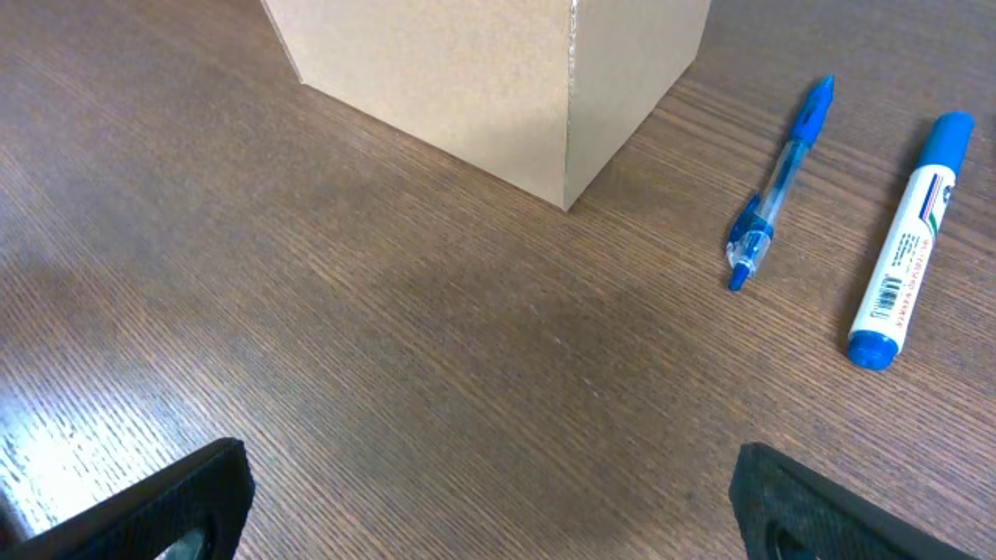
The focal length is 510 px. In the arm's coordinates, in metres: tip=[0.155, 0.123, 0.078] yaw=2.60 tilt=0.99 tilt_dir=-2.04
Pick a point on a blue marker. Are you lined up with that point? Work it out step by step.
Blue marker: pixel (880, 327)
Going straight down, the gripper lands at: (519, 521)
Error right in the picture ~ 0.131 m
Error up in the picture ~ 0.060 m
Picture right, in the arm's axes = (cos(yaw), sin(yaw)) = (cos(2.60), sin(2.60)) = (-0.857, 0.516)
Picture up, in the arm's axes = (-sin(yaw), cos(yaw)) = (-0.516, -0.857)
Move = error right * picture right + error up * picture up = 0.131 * (-0.857, 0.516) + 0.060 * (-0.516, -0.857) = (-0.143, 0.016) m
Goal = tip + move = (0.155, 0.123) + (-0.143, 0.016) = (0.012, 0.139) m
Distance to move = sqrt((-0.143)**2 + 0.016**2) = 0.144 m
Lined up (within 0.02 m)? 0.144 >= 0.02, so no
